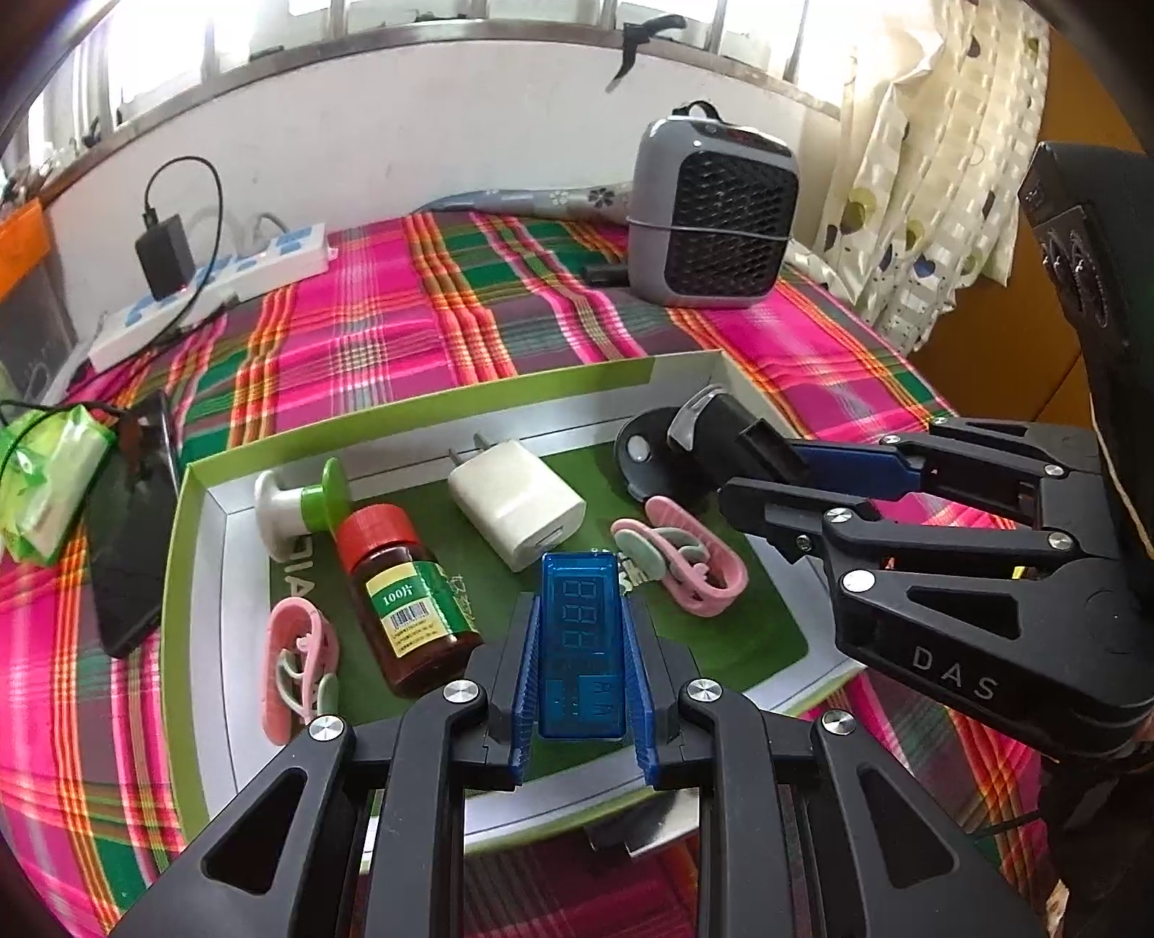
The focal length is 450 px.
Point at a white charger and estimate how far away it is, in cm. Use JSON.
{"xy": [514, 499], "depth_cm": 14.9}
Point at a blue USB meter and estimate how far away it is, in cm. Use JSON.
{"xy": [583, 646], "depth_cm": 11.1}
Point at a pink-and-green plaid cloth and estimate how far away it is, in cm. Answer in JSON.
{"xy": [423, 304], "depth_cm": 25.9}
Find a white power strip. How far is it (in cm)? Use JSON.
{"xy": [298, 255], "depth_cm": 26.5}
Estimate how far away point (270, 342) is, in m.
0.225
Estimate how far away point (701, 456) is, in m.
0.150
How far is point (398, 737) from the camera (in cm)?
6.5
